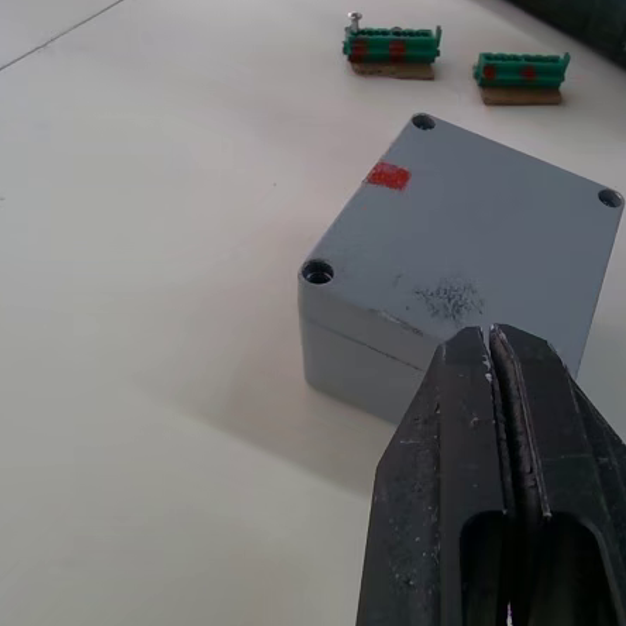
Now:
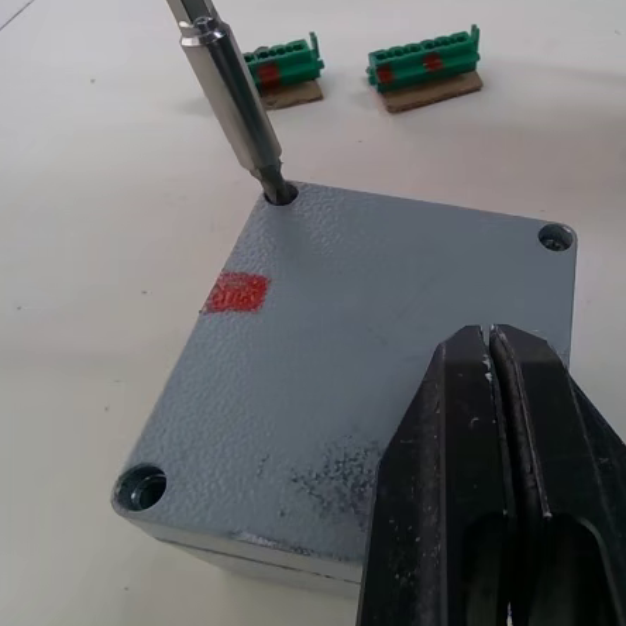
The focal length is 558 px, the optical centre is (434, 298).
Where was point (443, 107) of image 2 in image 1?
[527, 110]
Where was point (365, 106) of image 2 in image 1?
[466, 94]
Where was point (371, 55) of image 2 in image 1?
[481, 55]
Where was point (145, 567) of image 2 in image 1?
[254, 369]
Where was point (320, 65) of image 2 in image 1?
[437, 53]
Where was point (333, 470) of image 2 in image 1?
[442, 293]
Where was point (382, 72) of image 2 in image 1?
[487, 70]
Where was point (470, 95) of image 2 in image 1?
[550, 106]
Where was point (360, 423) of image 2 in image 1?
[463, 272]
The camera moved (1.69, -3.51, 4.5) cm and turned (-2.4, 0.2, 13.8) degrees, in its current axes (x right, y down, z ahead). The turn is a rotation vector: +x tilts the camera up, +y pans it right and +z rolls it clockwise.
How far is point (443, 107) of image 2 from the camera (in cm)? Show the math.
Same point in image 1: (527, 110)
Lens distortion: small
With the camera's turn undone = (527, 110) rotated by (2.4, -0.2, -13.8) degrees = (475, 67)
Shift in y = 67 - 107 = -40 px
Pixels from centre = 67 - 298 = -231 px
Depth = (focal length × move down - pixels from centre × move ahead) / shift = (558 × (-3.51) - (-231) × 4.5) / (-40) = (-1958.58 - (-1039.5)) / (-40) = -919.08 / (-40) = 23.0 cm
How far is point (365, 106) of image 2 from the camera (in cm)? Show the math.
Same point in image 1: (466, 94)
Lens distortion: small
With the camera's turn undone = (466, 94) rotated by (2.4, -0.2, -13.8) degrees = (411, 66)
Shift in x = 411 - 365 = 46 px
Pixels from centre = 411 - 434 = -23 px
Depth = (focal length × move right - pixels from centre × move ahead) / shift = (558 × 1.69 - (-23) × 4.5) / 46 = (943.02 - (-103.5)) / 46 = 1046.52 / 46 = 22.8 cm
